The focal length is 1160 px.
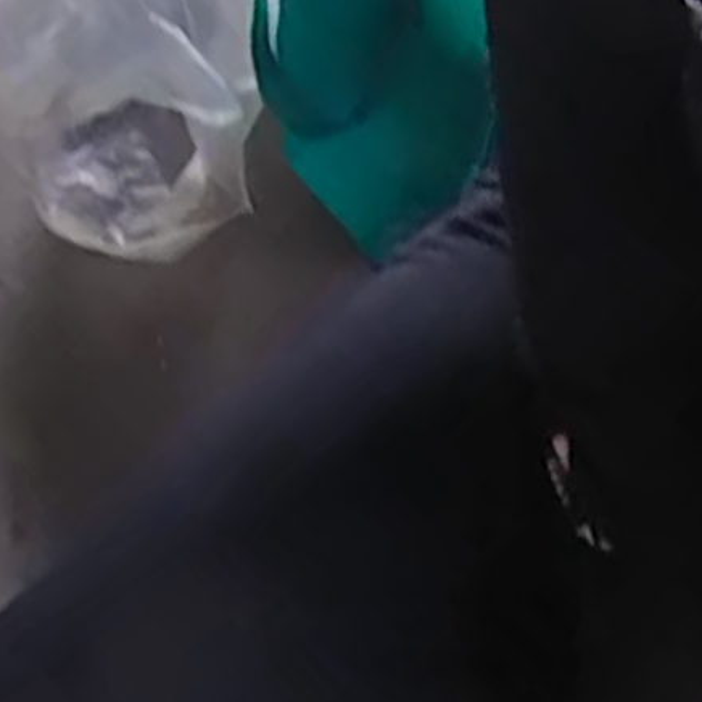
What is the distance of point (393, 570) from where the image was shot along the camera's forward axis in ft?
1.40

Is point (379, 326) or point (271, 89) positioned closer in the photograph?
point (379, 326)

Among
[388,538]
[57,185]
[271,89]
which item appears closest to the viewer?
[388,538]

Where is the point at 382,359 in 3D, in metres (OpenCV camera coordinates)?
(0.012, 0.003, 0.439)

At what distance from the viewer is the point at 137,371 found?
1.01 m

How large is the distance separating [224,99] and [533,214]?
21.20 inches

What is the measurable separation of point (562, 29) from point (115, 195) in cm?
66.9

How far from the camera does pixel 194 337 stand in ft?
3.39

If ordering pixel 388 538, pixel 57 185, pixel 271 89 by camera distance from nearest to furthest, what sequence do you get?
1. pixel 388 538
2. pixel 271 89
3. pixel 57 185

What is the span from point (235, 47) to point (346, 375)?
550 millimetres

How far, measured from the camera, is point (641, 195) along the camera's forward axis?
41.7cm

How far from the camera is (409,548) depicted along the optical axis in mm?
428

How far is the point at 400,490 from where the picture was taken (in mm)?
422

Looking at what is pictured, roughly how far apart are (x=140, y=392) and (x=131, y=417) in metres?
0.03

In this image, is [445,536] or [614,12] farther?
[445,536]

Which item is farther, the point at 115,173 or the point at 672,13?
the point at 115,173

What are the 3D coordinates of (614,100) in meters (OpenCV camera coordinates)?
(0.091, -0.086, 0.401)

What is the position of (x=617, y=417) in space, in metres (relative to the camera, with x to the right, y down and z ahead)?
(0.101, 0.025, 0.434)

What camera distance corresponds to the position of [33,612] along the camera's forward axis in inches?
15.13

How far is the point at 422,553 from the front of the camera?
429 mm

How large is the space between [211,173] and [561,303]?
54.2 centimetres

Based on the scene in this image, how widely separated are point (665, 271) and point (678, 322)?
20 mm

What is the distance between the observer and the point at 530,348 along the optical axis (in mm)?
423
